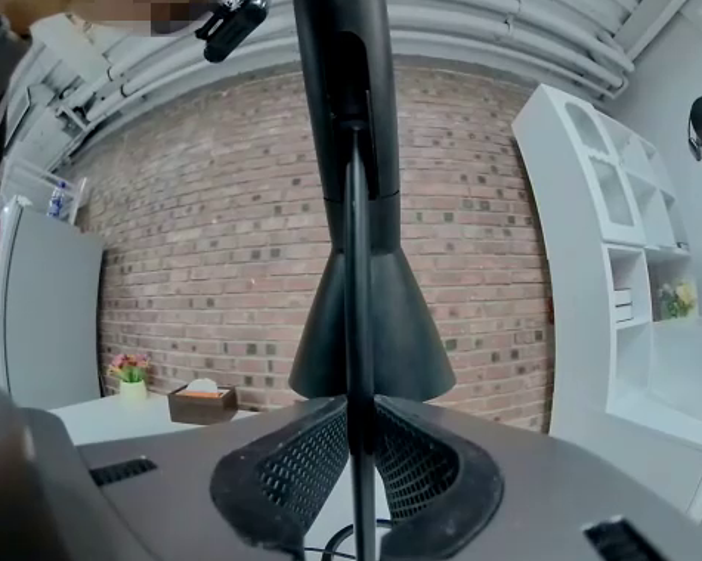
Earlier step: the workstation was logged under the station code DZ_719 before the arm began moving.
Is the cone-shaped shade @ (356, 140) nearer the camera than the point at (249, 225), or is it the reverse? the cone-shaped shade @ (356, 140)
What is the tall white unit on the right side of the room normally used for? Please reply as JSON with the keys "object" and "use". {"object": "white shelving unit", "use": "storing and displaying things"}
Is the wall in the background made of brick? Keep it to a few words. Yes, it's brick.
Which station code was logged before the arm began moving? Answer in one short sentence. The station code logged was DZ_719.
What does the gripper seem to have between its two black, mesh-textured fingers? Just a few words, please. a thin black stem
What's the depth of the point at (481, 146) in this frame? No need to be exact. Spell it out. eighty-two centimetres
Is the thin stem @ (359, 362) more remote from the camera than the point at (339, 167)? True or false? false
